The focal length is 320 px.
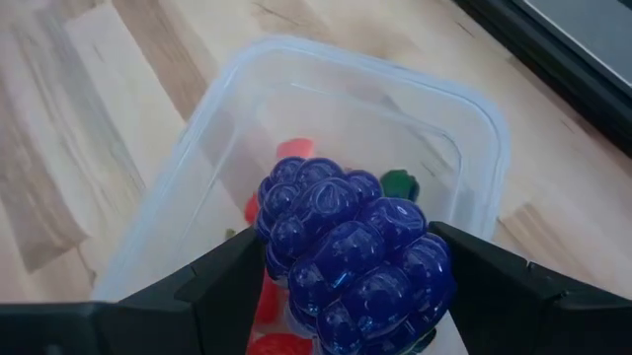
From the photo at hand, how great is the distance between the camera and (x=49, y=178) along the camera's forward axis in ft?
0.728

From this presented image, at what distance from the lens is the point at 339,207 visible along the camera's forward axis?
8.5 centimetres

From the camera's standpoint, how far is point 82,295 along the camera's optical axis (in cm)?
19.6

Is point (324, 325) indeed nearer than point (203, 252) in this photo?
Yes

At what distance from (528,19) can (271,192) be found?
24.9 cm

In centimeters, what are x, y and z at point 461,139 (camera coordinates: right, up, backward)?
(9.9, 2.7, -21.8)

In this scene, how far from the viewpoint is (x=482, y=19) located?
0.246 m

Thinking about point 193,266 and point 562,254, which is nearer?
point 193,266

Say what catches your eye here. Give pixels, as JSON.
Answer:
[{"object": "tupperware", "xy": [464, 128]}]

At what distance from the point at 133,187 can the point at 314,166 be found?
0.567 feet

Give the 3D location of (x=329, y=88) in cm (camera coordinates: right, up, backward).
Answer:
(0.9, 6.7, -23.5)

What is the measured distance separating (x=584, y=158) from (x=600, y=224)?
4.4 centimetres

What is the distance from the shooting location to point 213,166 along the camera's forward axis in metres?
0.220

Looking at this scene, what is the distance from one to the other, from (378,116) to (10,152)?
0.266 meters

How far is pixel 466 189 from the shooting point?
207 mm

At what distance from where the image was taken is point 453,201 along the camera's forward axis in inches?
8.07

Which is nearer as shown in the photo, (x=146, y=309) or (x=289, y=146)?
(x=146, y=309)

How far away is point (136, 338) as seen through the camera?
0.042m
